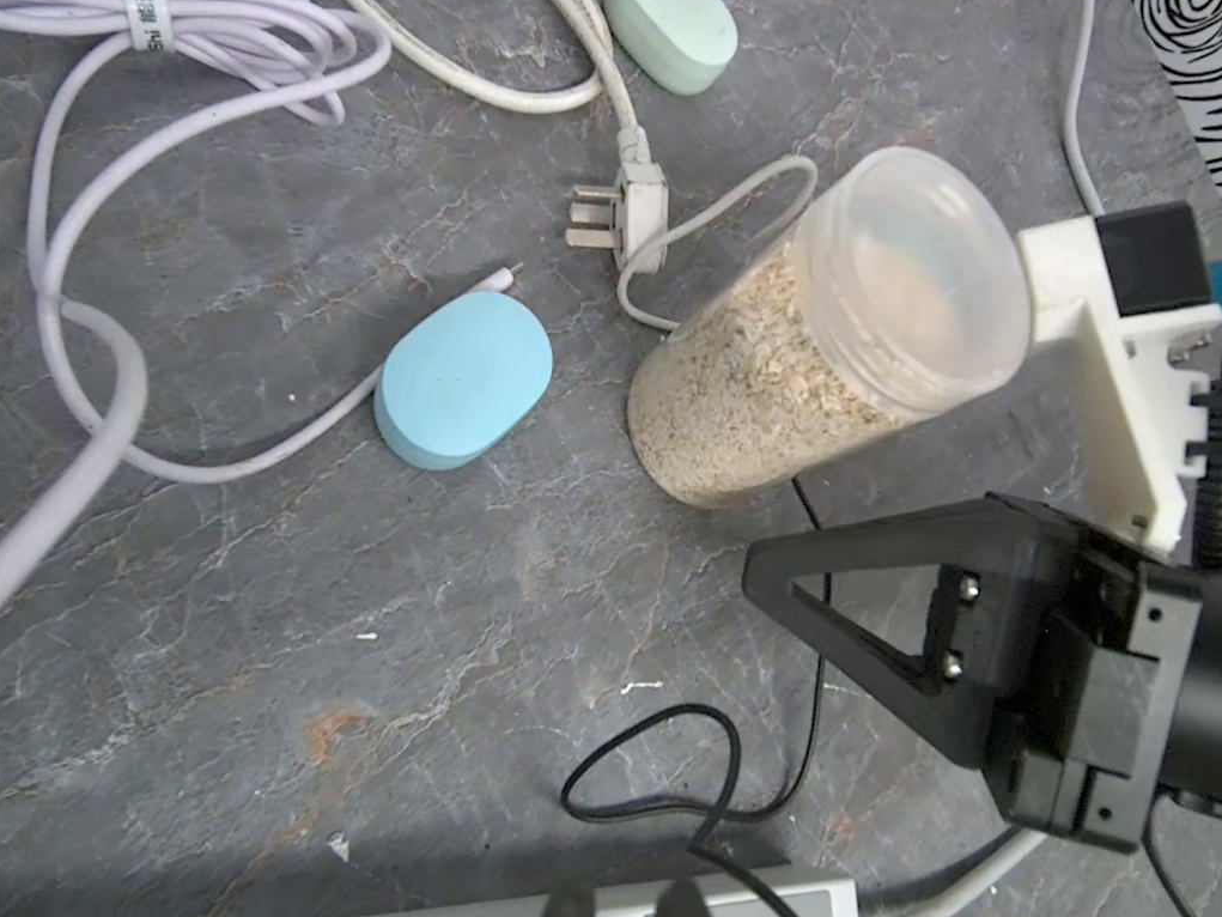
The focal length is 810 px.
**Question:** Actual length of the blue earbud case near <464, 377>, please.
1: 10.5 centimetres
2: 6.1 centimetres
**Answer:** 2

**Question:** the blue earbud case near <464, 377> how wide
1: 6.5 centimetres
2: 4.1 centimetres
3: 10.3 centimetres
**Answer:** 2

**Question:** From the camera's point of view, is the oat jar or the green earbud case near <670, 18> farther away?
1: the green earbud case
2: the oat jar
**Answer:** 1

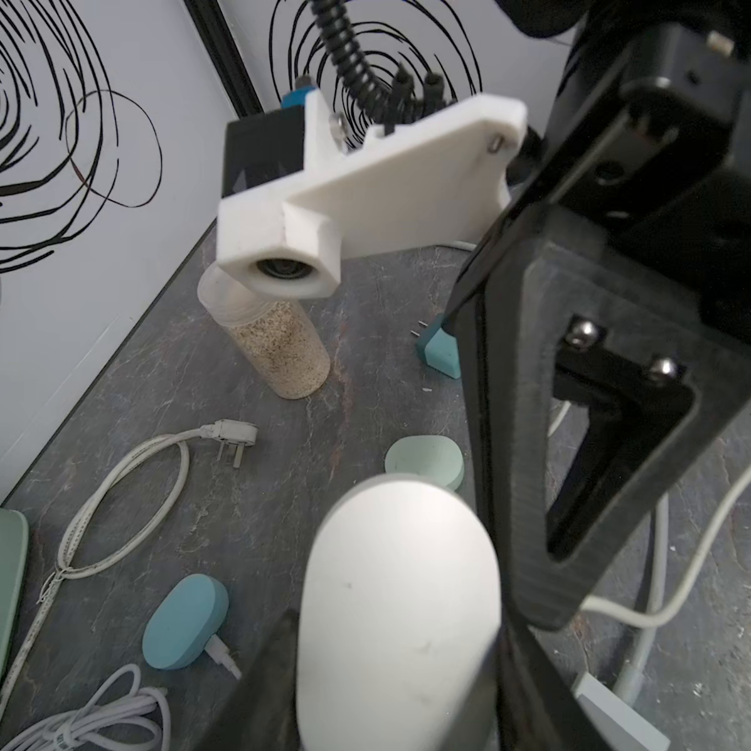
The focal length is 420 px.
**Question:** the blue case near <186, 622> how wide
1: 2.5 centimetres
2: 4.4 centimetres
**Answer:** 2

**Question:** From the camera's point of view, is the blue case near <186, 622> or the jar farther away?
1: the blue case
2: the jar
**Answer:** 2

